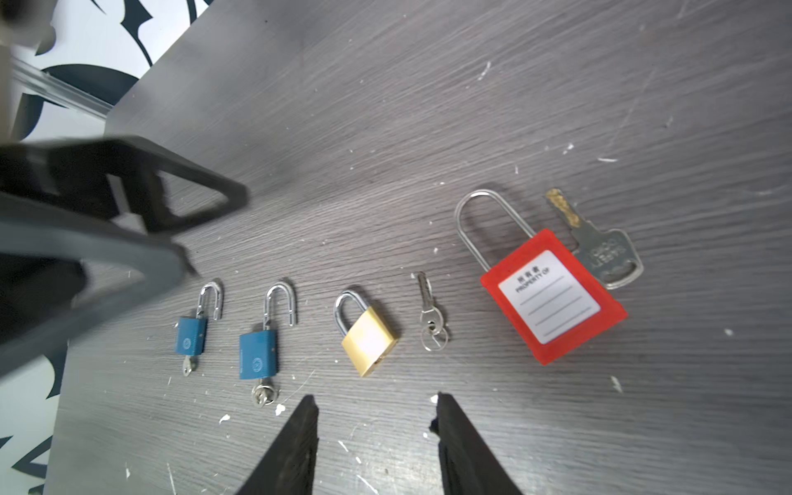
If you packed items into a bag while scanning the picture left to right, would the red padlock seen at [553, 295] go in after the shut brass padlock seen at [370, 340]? Yes
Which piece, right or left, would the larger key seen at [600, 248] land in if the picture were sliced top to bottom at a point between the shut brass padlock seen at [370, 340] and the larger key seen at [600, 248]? Right
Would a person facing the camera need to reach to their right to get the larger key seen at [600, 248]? No
